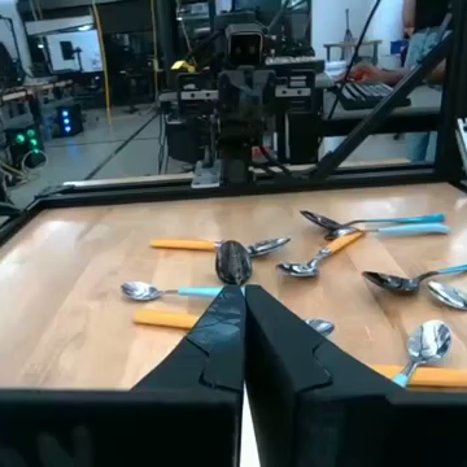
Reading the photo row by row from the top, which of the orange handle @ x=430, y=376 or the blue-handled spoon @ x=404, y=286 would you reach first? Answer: The blue-handled spoon.
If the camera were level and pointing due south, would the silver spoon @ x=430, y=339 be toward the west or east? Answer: West.
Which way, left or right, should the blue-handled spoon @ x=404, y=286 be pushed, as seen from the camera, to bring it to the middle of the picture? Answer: Left.
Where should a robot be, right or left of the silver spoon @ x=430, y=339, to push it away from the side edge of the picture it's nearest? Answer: Right.
